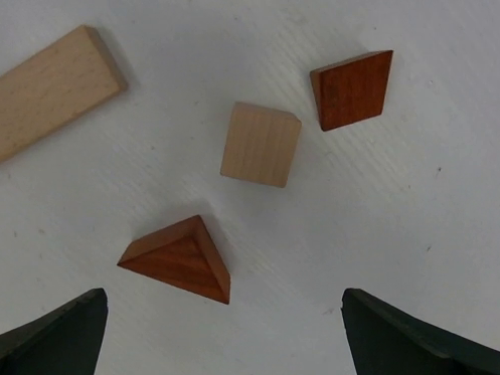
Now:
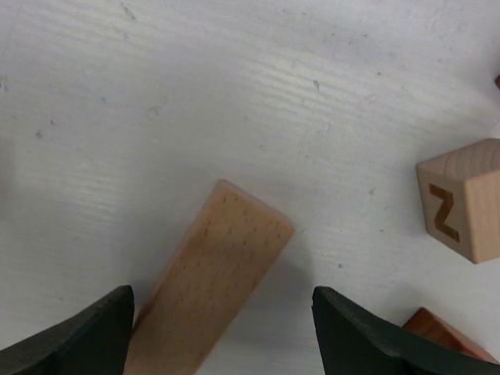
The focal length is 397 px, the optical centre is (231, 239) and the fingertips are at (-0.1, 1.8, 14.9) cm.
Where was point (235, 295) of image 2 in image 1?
[58, 113]
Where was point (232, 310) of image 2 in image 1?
[52, 124]
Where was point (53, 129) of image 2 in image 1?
out of view
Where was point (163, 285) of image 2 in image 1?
[8, 73]
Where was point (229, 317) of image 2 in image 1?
[48, 129]
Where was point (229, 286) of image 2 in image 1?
[57, 103]
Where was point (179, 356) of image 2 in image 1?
out of view
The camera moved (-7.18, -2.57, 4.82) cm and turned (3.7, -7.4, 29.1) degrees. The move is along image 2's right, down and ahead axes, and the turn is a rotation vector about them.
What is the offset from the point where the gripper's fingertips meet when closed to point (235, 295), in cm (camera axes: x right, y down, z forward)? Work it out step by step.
Same point in image 1: (58, 113)
Lens distortion: small
With the camera's turn undone = (58, 113) rotated by (-3.7, 7.4, -29.1) degrees = (86, 226)
Shift in x = 86 - 235 = -149 px
Pixels from centre = 86 - 231 = -145 px
Depth = (focal length * move right - pixels from centre * move ahead) / shift = (397 * (-7.18) - (-145) * 4.82) / (-149) = (-2850.46 - (-698.9)) / (-149) = -2151.56 / (-149) = 14.4 cm
Right of the camera = (x - centre x) * depth / focal length = (235 - 231) * 14.4 / 397 = 0.1 cm
Down from the camera = (y - centre y) * depth / focal length = (295 - 239) * 14.4 / 397 = 2.0 cm
From the fingertips = (right, down, depth) - fingertips = (0.1, 2.0, 14.4) - (-0.1, 1.8, 14.9) = (0.2, 0.2, -0.5) cm
Would closing now pinch that exact spot? yes
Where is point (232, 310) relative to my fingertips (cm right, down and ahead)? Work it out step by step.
Same point in image 1: (52, 124)
Lens distortion: small
With the camera's turn undone = (52, 124) rotated by (-3.7, 7.4, -29.1) degrees = (86, 238)
Shift in x = 86 - 232 = -146 px
Pixels from centre = 86 - 231 = -145 px
Depth = (focal length * move right - pixels from centre * move ahead) / shift = (397 * (-7.18) - (-145) * 4.82) / (-146) = (-2850.46 - (-698.9)) / (-146) = -2151.56 / (-146) = 14.7 cm
Right of the camera = (x - centre x) * depth / focal length = (232 - 231) * 14.7 / 397 = 0.0 cm
Down from the camera = (y - centre y) * depth / focal length = (310 - 239) * 14.7 / 397 = 2.6 cm
From the fingertips = (right, down, depth) - fingertips = (0.0, 2.6, 14.7) - (-0.1, 1.8, 14.9) = (0.1, 0.8, -0.2) cm
Would closing now pinch that exact spot? yes
